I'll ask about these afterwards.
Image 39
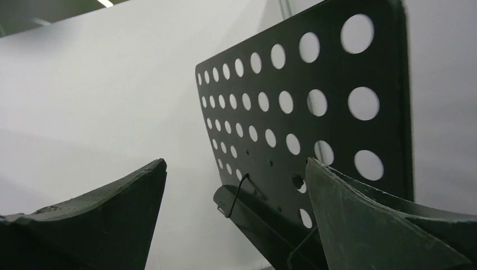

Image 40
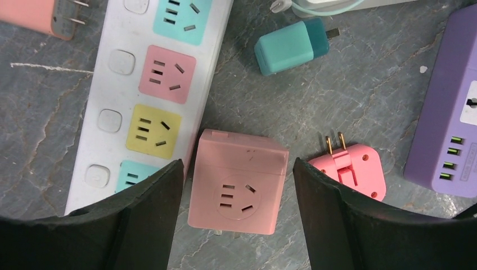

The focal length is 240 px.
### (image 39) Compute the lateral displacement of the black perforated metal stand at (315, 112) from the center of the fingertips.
0.065 metres right

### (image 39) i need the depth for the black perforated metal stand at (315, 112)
0.199 metres

